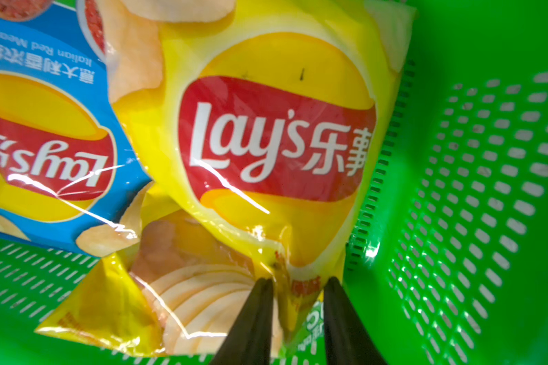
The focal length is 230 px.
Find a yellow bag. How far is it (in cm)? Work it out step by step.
Position in the image: (256, 62)
Opposite edges: (108, 94), (370, 174)
Span in pixels = sqrt((370 - 108)**2 + (174 - 94)**2) = 274 px
Physical span ~ 9.8 cm
Depth = focal length * physical span / span in pixels = 230 * 9.8 / 274 = 8.2 cm
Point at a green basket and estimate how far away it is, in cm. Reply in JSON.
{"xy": [492, 234], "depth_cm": 10.1}
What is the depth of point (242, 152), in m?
0.08
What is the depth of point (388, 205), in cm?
17.1
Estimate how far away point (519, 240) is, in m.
0.09
